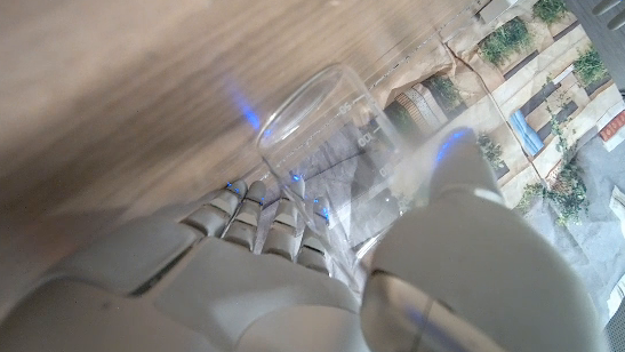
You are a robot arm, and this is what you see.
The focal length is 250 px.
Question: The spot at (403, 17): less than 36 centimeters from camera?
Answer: Yes.

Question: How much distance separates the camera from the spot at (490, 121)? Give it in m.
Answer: About 0.759 meters.

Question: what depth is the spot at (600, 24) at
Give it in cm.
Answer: About 98.1 centimeters.

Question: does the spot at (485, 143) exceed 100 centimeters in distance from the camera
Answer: No.

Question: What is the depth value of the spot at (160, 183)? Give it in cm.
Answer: About 8.9 centimeters.

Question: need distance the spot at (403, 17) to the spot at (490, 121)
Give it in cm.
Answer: About 74.9 centimeters.

